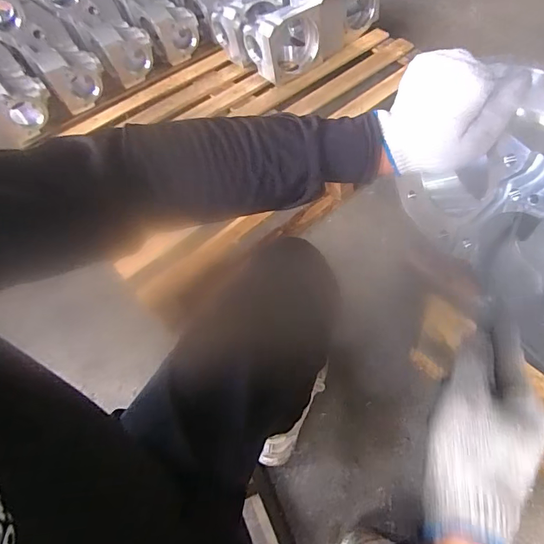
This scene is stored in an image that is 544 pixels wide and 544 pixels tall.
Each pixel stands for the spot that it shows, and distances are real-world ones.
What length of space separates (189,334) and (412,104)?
75.7cm

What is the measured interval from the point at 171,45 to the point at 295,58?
37.9 cm

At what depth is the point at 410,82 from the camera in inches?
13.79

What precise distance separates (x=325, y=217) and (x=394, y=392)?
0.48 metres

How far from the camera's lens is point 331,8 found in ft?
3.88

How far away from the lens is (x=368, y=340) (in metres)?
1.00

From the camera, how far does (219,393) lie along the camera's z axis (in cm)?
95.7

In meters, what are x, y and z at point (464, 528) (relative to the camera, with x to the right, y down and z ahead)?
(0.109, 0.144, 0.240)

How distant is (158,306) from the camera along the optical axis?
0.99m

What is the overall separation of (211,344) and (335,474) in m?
0.37

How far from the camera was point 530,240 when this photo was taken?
0.38 metres

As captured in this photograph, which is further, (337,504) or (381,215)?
(381,215)

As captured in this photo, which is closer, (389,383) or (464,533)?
(464,533)

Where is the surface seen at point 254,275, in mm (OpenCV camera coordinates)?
(-34, 6, 1023)

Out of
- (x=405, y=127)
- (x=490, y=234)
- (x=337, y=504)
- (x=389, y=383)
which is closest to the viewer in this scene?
(x=405, y=127)

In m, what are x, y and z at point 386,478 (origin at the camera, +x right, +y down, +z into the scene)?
(0.219, 0.384, 0.809)

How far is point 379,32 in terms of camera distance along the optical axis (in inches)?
50.70

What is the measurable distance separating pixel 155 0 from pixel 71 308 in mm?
939

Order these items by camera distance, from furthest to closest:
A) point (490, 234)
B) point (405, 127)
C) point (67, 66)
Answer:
point (67, 66)
point (490, 234)
point (405, 127)

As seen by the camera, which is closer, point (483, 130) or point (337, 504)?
point (483, 130)

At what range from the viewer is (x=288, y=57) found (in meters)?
1.29

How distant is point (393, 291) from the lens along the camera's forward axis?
3.350ft

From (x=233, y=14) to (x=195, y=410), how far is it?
105.3 cm
